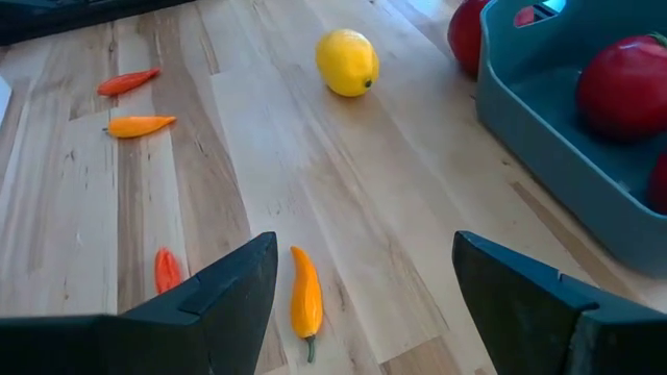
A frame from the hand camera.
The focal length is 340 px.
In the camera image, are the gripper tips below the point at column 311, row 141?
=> Yes.
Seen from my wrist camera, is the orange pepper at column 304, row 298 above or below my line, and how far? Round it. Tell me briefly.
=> Just 0.07m down.
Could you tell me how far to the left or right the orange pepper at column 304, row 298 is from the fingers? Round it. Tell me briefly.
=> It comes to 0.03m to the left.
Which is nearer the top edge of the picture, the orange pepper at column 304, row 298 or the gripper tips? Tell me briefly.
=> The gripper tips are nearer the top of the picture than the orange pepper at column 304, row 298.
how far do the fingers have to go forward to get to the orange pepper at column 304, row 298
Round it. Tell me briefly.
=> That'd be 0.06m.
